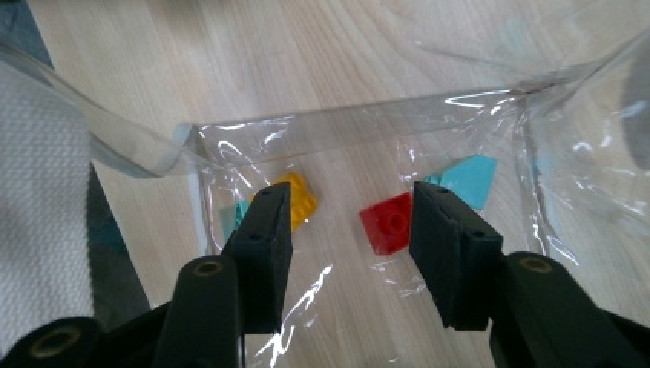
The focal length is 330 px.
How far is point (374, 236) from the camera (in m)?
0.215
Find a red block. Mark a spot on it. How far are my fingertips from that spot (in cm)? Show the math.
Where the fingertips would meet: at (350, 203), depth ≈ 11.2 cm
Red block: at (387, 216), depth ≈ 21.1 cm
Ahead = object depth − fingertip depth = 21.1 − 11.2 = 9.9 cm
Right of the fingertips ≈ 3.1 cm
Down from the fingertips ≈ 1.4 cm
Straight-line distance = √(ahead² + right² + down²) = √(9.9² + 3.1² + 1.4²) = 10.5 cm
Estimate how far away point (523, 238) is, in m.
0.228
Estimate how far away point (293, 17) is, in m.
0.233
